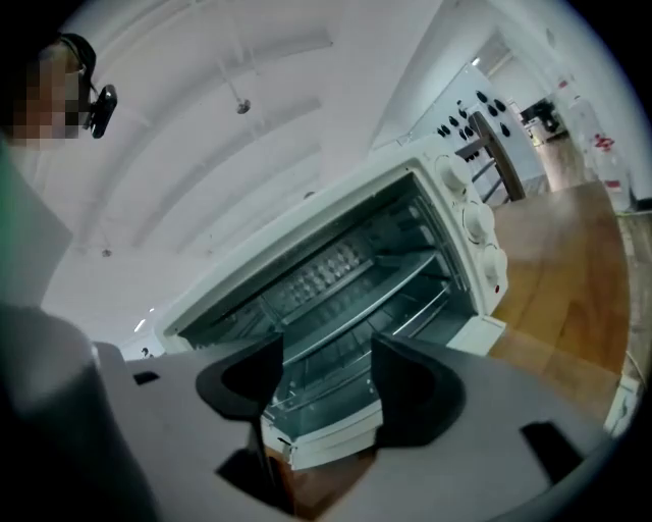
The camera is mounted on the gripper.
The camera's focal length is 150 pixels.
<question>How far from the camera would you say the point at (440, 154) is?</question>
<answer>14.3 cm</answer>
<question>What is the depth value of the point at (283, 187)?</question>
<answer>482.4 cm</answer>
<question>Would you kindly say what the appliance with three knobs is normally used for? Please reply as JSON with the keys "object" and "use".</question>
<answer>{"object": "toaster oven", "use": "toasting, baking or heating food"}</answer>
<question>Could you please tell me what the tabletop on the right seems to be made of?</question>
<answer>Wood, by its look</answer>
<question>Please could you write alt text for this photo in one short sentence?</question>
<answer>A tilted wide-angle view past black gripper fingers shows an open white toaster oven on a wooden table.</answer>
